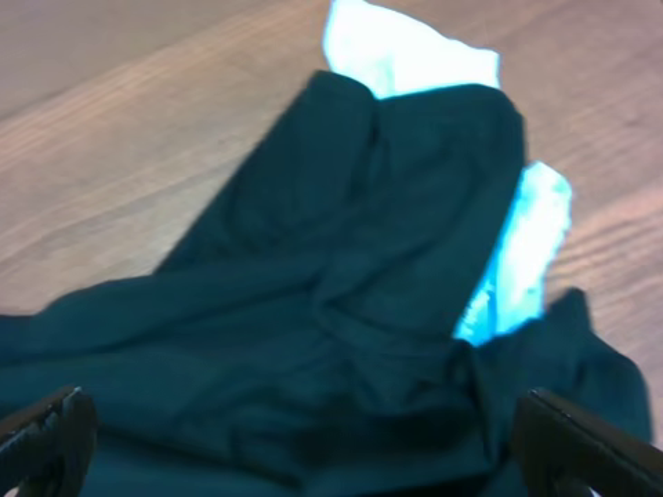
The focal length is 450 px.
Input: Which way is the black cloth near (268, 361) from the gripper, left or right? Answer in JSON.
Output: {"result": "left"}
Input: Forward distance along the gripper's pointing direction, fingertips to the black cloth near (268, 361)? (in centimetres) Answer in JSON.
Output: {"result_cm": 21.2}
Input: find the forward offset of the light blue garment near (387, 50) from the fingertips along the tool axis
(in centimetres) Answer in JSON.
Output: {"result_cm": 41.5}
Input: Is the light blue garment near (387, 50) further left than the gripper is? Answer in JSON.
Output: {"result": false}
